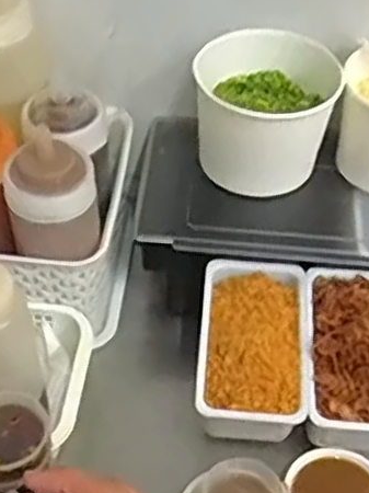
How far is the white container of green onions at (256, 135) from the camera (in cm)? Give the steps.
Opposite edges: (267, 28), (267, 198)
Actual size ≈ 13.2 cm
Size in pixels = 198 − 28 = 170 px
Focal length ≈ 740 px
Depth = focal length × actual size ÷ size in pixels = 740 × 13.2 ÷ 170 = 57.5 cm
